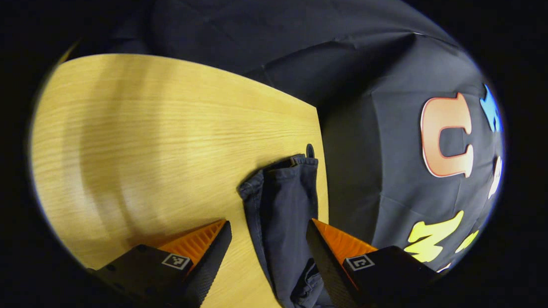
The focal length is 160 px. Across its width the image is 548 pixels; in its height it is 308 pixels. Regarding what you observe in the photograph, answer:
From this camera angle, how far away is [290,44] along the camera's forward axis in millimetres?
389

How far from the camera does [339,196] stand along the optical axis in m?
0.475

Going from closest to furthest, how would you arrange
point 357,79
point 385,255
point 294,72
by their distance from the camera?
1. point 385,255
2. point 357,79
3. point 294,72

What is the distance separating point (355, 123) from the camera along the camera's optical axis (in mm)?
409

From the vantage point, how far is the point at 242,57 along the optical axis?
1.458 feet

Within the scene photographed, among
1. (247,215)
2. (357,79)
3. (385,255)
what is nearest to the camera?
(385,255)

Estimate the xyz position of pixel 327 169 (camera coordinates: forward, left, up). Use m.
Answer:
(0.486, -0.172, -0.057)

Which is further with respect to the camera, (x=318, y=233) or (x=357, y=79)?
(x=357, y=79)

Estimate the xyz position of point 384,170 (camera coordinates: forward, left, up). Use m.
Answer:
(0.380, -0.324, -0.050)

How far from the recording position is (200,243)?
0.087 m

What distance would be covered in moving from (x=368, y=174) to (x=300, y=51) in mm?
485

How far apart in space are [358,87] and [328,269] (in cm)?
48.6

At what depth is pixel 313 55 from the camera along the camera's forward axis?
407 millimetres

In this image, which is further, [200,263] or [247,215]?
[247,215]

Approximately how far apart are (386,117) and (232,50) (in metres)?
0.538

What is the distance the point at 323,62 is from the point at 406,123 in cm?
32.9

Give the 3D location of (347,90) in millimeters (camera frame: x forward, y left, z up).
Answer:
(405, -219, 220)

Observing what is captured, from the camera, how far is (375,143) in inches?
15.18

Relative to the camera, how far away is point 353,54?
354 millimetres

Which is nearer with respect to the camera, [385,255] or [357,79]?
[385,255]

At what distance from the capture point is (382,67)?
318 millimetres

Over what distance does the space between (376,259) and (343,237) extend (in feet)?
0.134

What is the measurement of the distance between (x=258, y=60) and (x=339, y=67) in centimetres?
26.8
